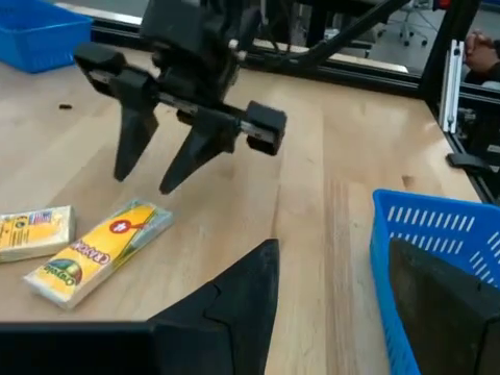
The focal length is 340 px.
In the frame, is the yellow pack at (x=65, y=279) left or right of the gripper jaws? left
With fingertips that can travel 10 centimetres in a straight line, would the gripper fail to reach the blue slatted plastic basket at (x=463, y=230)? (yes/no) yes
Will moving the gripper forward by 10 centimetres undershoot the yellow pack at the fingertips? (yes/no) no
